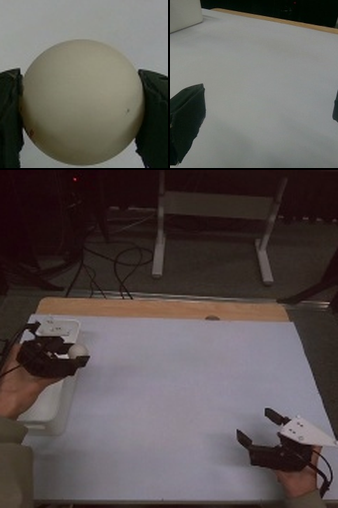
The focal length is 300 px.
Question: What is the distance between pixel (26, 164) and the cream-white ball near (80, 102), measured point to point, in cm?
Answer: 19.3

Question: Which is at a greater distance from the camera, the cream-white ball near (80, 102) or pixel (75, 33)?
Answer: pixel (75, 33)

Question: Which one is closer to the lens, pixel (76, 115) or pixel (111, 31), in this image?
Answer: pixel (76, 115)

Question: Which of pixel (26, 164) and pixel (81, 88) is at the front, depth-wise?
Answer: pixel (81, 88)

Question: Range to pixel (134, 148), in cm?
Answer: 26.1

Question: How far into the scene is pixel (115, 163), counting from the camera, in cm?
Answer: 25.4

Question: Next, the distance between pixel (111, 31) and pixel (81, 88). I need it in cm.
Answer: 25.1

